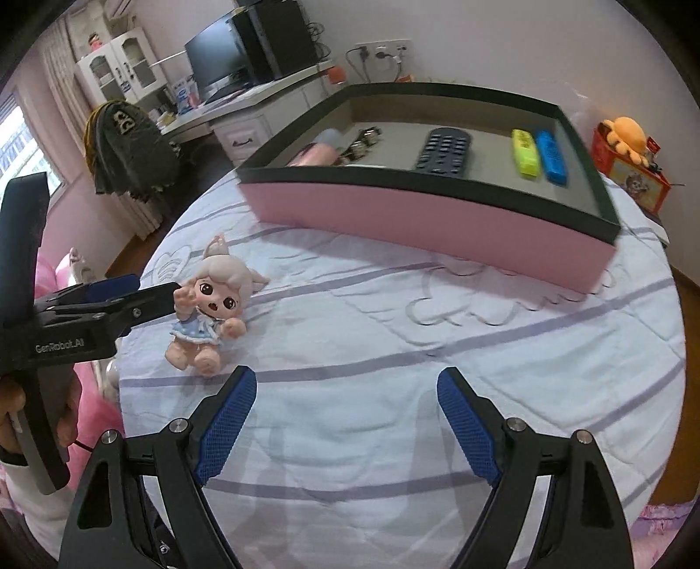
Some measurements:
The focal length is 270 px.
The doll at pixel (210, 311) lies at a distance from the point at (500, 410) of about 160 millimetres.
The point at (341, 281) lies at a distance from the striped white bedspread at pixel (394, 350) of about 59 millimetres.
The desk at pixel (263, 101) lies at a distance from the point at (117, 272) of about 1958 millimetres.
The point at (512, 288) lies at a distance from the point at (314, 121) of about 264 millimetres.
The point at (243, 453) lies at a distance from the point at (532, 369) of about 163 millimetres.
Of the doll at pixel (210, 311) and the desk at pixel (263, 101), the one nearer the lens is the doll.
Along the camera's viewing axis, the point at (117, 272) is 1666 millimetres out.
